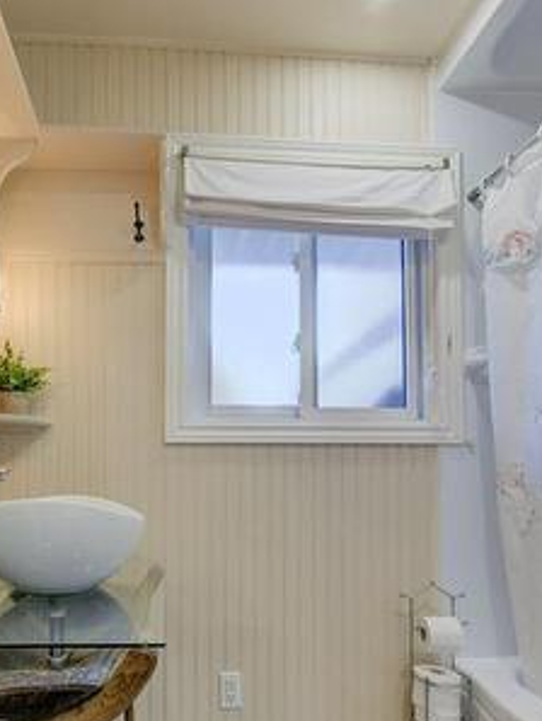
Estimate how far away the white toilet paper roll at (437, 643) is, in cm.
199.5
